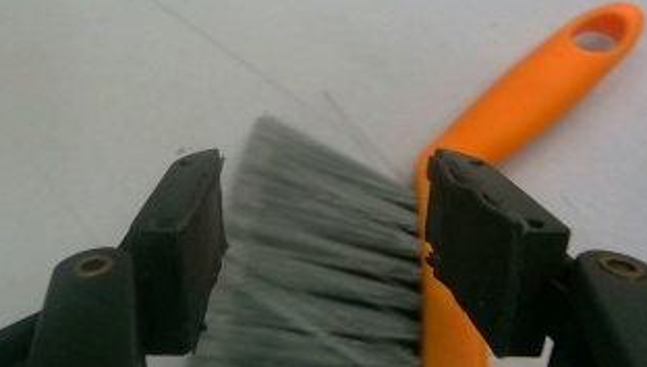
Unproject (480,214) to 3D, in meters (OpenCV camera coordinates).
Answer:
(0.027, 0.005, 0.081)

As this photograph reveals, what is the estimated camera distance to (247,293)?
147 mm

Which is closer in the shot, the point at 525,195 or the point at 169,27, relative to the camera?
the point at 525,195

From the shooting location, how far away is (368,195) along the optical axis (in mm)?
163

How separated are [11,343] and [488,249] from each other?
0.072 metres

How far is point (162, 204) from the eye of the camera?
0.248 ft

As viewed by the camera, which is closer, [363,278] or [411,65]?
[363,278]

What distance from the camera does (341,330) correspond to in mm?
142

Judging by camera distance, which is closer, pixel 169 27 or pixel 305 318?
pixel 305 318

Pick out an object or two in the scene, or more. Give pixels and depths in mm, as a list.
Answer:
- bristles (324, 262): 152 mm

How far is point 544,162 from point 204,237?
0.428ft

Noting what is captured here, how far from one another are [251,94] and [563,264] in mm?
141

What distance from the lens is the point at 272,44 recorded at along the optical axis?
19.9 cm

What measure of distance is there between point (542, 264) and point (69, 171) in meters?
0.168

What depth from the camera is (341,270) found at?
15.1cm

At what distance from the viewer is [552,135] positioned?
16.9 cm

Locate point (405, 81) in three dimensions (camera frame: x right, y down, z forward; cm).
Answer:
(3.3, -4.2, 18.5)

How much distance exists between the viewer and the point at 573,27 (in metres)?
0.186
